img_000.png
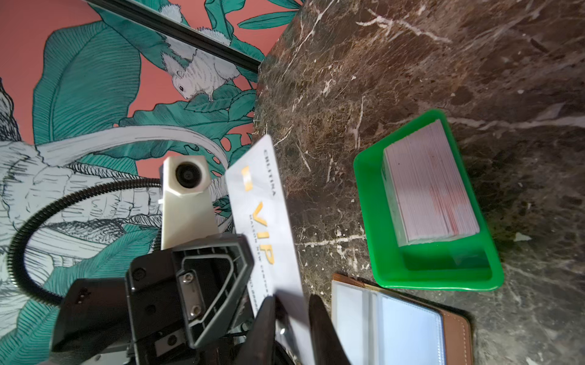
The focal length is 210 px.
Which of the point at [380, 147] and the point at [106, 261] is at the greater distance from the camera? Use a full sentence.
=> Between the point at [380, 147] and the point at [106, 261], the more distant from the lens is the point at [106, 261].
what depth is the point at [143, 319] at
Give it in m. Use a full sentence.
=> The distance between the lens and the point at [143, 319] is 0.136 m.
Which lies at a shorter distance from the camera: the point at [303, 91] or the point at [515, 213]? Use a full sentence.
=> Between the point at [303, 91] and the point at [515, 213], the lens is nearest to the point at [515, 213].
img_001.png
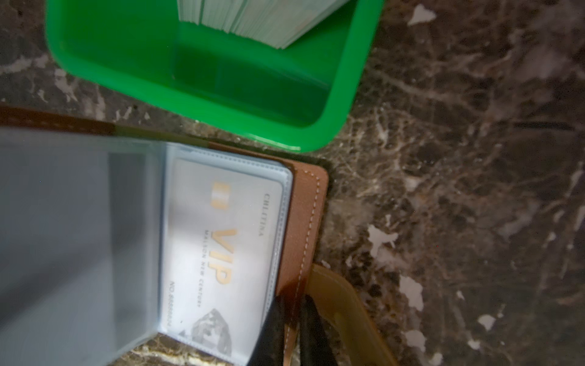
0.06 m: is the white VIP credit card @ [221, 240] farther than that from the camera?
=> yes
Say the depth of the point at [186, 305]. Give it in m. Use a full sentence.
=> The point at [186, 305] sits 0.104 m from the camera.
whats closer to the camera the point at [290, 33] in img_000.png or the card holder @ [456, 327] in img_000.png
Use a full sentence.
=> Weighing the point at [290, 33] in img_000.png against the card holder @ [456, 327] in img_000.png for camera distance, the nearer is the card holder @ [456, 327] in img_000.png.
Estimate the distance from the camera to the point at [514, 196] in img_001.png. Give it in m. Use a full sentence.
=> Measured from the camera, the point at [514, 196] in img_001.png is 0.074 m away.
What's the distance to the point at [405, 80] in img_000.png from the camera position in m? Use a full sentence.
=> From the lens, the point at [405, 80] in img_000.png is about 0.238 m away.
